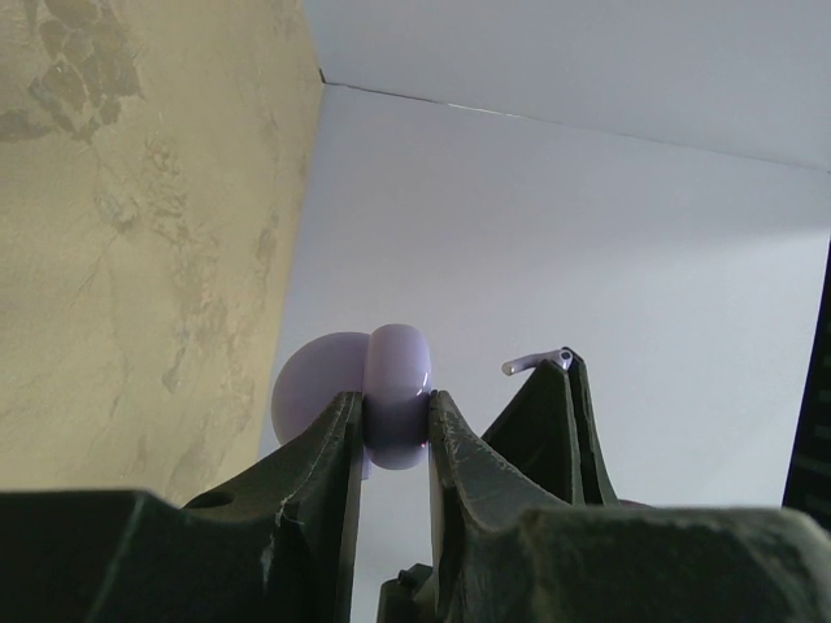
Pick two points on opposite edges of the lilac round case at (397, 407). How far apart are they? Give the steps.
True size: about 4.3 cm
Edge pixels: (397, 325), (397, 469)
Size in pixels = 469 - 325 = 144 px
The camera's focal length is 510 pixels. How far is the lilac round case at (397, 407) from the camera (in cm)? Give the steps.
Depth = focal length * true size / size in pixels = 510 * 4.3 / 144 = 15.2 cm
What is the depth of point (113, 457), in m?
0.351
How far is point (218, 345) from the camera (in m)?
0.529
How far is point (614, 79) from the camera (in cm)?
73.2
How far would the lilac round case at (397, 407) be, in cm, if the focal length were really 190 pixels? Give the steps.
Depth = focal length * true size / size in pixels = 190 * 4.3 / 144 = 5.7 cm
